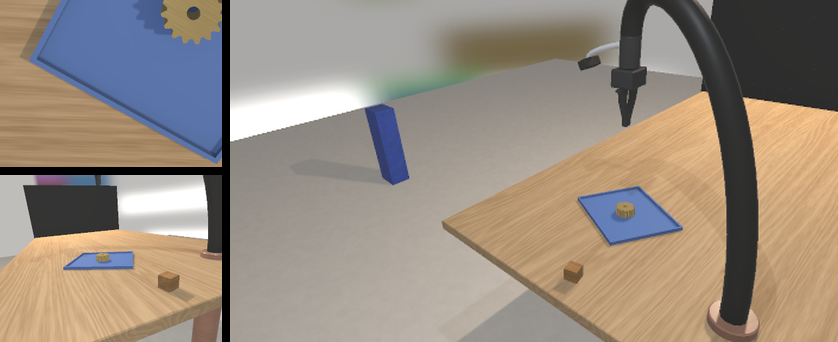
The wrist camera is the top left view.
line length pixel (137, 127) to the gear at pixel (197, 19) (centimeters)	13.2
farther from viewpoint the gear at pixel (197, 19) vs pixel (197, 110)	pixel (197, 110)
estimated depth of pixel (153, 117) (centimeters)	45.4
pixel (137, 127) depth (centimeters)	46.4
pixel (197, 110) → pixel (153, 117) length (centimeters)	4.2
